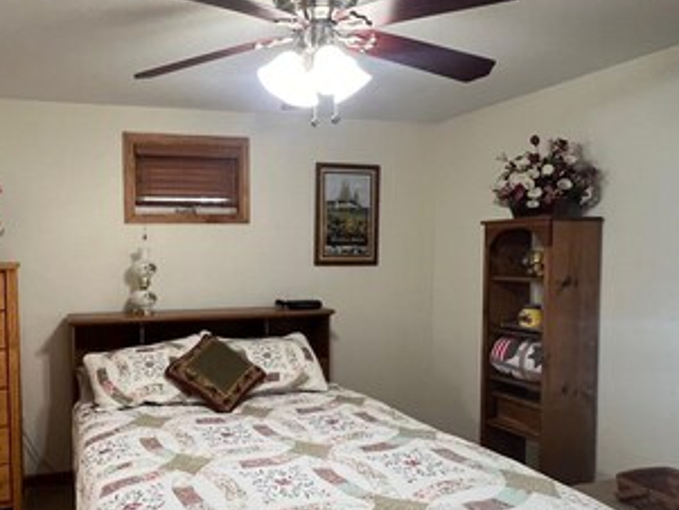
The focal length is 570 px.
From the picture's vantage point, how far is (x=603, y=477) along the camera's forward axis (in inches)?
130

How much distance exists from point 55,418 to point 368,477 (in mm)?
2098

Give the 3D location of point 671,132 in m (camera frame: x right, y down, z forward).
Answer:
(1.41, -0.53, 3.07)

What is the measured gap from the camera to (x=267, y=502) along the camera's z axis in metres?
1.75

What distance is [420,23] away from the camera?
2482mm

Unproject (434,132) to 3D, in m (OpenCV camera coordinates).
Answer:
(0.58, -0.85, 4.39)

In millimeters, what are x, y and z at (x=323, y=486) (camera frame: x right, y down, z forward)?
(-74, 778, 1905)

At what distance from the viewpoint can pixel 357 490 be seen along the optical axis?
189 centimetres

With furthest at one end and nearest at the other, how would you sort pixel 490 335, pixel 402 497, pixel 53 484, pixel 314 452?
pixel 490 335 → pixel 53 484 → pixel 314 452 → pixel 402 497

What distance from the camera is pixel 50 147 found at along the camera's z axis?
3104 mm

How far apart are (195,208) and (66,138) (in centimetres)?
89

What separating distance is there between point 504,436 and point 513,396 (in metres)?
0.33

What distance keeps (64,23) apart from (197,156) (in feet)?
5.04

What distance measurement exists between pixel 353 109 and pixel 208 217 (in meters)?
1.14

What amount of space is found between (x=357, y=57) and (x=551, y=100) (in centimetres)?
153

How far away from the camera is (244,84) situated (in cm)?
306

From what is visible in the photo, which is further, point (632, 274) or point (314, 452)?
point (632, 274)

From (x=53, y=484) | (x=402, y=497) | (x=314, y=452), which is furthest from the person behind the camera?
(x=53, y=484)

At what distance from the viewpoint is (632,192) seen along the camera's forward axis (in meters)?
3.22

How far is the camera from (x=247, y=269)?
146 inches

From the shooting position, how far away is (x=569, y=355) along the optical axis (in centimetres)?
328

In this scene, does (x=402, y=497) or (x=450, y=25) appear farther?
(x=450, y=25)

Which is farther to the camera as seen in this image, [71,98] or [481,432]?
[481,432]
